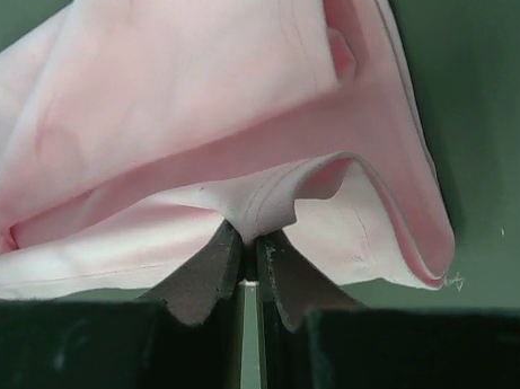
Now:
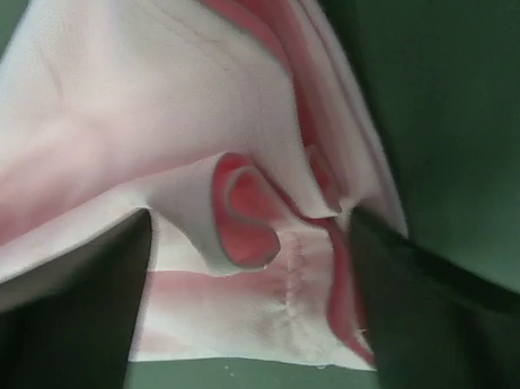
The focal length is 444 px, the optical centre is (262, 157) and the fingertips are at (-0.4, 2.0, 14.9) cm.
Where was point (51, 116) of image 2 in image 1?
[120, 26]
